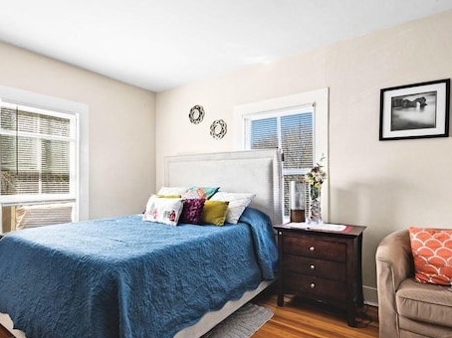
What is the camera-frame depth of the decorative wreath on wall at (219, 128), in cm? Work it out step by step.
Edge pixels: (218, 119), (218, 139)
Physical span across the line of sight ≈ 27.1 cm
Span in the image = 139 - 119 = 20 px
Focal length ≈ 290 px
Distance from the camera = focal length · physical span / span in the image = 290 · 27.1 / 20 = 392.9 cm
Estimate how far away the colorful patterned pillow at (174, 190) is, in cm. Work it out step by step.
Edge pixels: (158, 190), (186, 190)
Physical span across the line of sight ≈ 34.3 cm
Span in the image = 186 - 158 = 28 px
Distance from the camera = focal length · physical span / span in the image = 290 · 34.3 / 28 = 355.2 cm
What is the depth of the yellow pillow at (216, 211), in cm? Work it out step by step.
Edge pixels: (201, 213), (227, 213)
Physical span across the line of sight ≈ 24.5 cm
Span in the image = 227 - 201 = 26 px
Distance from the camera = focal length · physical span / span in the image = 290 · 24.5 / 26 = 273.3 cm
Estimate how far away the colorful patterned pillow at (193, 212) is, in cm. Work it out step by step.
Edge pixels: (178, 223), (205, 200)
Physical span across the line of sight ≈ 34.9 cm
Span in the image = √((205 - 178)² + (223 - 200)²) = 35 px
Distance from the camera = focal length · physical span / span in the image = 290 · 34.9 / 35 = 289.2 cm
